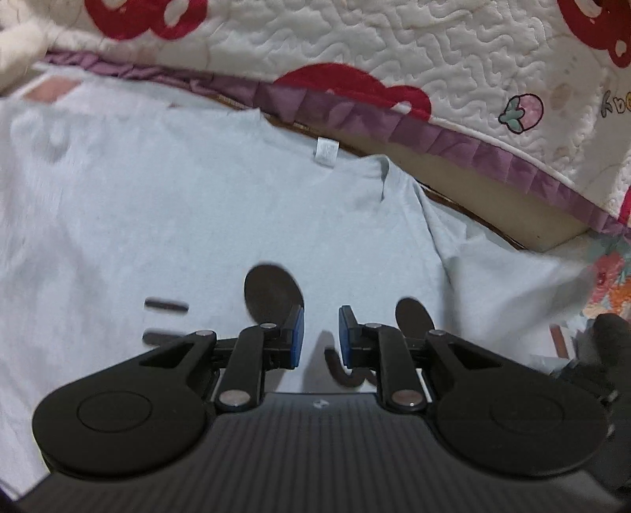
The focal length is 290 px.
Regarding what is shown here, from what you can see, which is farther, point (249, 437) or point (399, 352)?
point (399, 352)

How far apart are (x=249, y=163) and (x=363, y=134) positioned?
153mm

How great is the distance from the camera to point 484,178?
36.1cm

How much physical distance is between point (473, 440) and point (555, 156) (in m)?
0.469

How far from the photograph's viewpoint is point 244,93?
29.8cm

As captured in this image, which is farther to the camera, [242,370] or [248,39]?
[248,39]

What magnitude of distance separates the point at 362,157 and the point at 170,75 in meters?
0.264

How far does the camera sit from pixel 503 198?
381 mm

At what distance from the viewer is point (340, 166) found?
1.042 feet

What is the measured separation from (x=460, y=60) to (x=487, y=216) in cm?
25.0

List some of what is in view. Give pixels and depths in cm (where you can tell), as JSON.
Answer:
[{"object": "purple frill", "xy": [453, 138], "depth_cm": 32.4}, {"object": "pale grey T-shirt", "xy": [189, 221]}, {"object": "floral cushion", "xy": [607, 276]}]

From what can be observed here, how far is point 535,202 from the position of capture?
0.378 metres

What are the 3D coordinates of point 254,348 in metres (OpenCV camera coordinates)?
(-0.020, 0.030, 0.087)

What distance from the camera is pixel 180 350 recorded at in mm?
84

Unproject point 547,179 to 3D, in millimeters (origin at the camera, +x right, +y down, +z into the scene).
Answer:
(360, -116, 346)

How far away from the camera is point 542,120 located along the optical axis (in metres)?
0.285

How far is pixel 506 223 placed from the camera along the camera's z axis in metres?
0.418

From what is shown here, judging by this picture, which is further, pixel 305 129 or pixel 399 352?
pixel 305 129
